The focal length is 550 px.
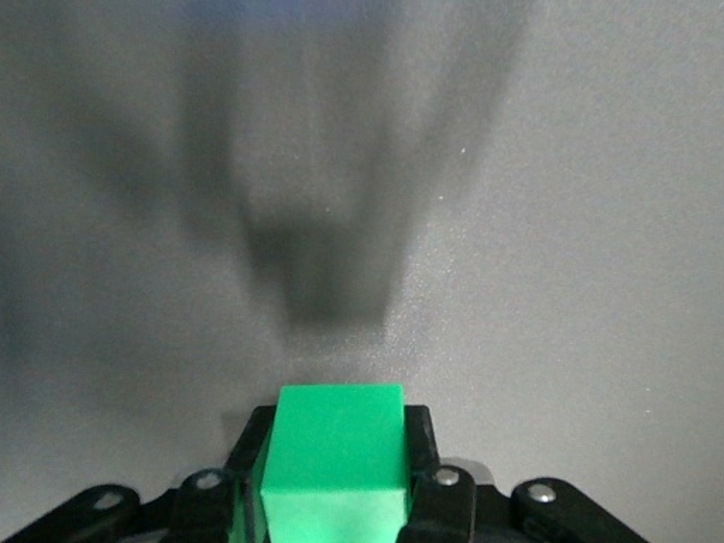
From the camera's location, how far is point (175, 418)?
0.211 m

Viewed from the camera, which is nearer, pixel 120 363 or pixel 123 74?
pixel 123 74

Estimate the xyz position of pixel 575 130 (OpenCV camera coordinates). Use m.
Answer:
(0.061, -0.040, 0.152)

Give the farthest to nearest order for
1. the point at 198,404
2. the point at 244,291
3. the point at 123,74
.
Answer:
the point at 198,404, the point at 244,291, the point at 123,74

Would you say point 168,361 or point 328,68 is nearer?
point 328,68

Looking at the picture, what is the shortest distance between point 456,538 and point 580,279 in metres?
0.113

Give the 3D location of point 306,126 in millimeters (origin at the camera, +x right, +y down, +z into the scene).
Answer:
(-15, -40, 150)

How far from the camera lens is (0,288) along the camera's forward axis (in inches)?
6.96

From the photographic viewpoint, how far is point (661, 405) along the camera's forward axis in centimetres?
21.2

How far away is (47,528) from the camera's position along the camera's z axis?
0.105m

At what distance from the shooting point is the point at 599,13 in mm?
135

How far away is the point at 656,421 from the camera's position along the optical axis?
0.217m

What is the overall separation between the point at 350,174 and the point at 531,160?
0.053 m

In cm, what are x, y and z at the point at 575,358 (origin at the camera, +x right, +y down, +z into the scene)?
(7.8, 3.2, 19.9)

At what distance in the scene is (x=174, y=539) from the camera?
95mm

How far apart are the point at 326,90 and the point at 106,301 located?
101 mm

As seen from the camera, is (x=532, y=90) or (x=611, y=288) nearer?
(x=532, y=90)

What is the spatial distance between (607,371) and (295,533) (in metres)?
0.129

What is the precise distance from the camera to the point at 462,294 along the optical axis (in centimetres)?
18.2

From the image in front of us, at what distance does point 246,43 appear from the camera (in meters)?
0.139

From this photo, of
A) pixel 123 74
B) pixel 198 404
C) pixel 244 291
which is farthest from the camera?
pixel 198 404

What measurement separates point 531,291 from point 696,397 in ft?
0.296
